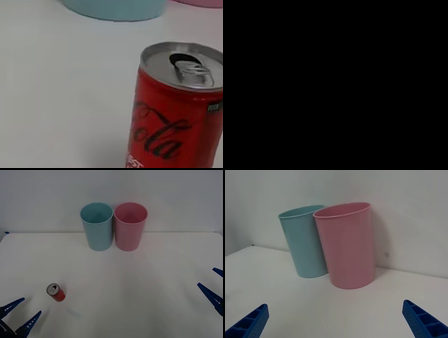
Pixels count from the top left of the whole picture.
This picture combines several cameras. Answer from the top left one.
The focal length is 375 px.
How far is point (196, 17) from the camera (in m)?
0.55
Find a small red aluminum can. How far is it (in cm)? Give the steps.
Position in the image: (177, 147)
Edges: (132, 121), (217, 145)
Span in pixels = √((217 - 132)² + (145 - 121)²) = 88 px
True span ≈ 4.9 cm
Distance = focal length × true span / span in pixels = 375 × 4.9 / 88 = 20.9 cm
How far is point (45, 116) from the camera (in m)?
0.32
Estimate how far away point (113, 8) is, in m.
0.50
